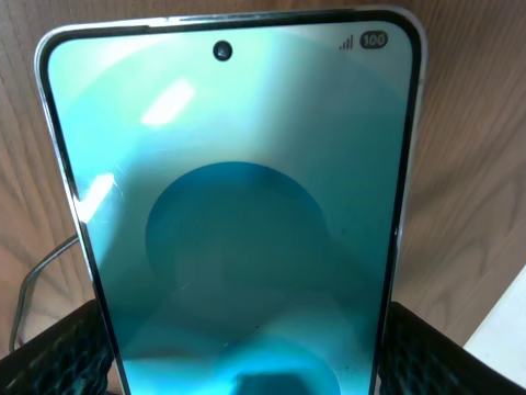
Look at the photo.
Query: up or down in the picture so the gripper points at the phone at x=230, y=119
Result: up
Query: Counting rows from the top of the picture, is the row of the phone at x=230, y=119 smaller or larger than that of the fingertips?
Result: smaller
